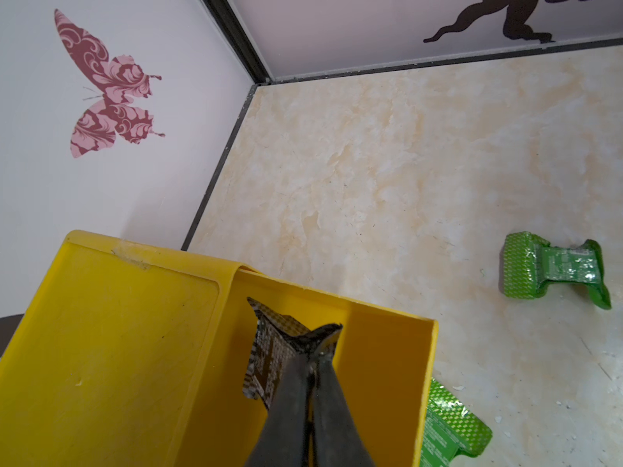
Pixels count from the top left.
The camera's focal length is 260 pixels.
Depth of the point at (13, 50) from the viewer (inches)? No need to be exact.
Somewhere near 12 inches.
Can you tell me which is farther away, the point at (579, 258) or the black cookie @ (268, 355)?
The point at (579, 258), I'd say.
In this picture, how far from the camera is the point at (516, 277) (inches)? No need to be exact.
Its depth is about 11 inches.
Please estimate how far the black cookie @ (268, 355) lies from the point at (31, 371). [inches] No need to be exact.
Best guess: 9 inches.
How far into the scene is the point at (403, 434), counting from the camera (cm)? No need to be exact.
11 centimeters or so.
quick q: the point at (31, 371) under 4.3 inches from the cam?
No.
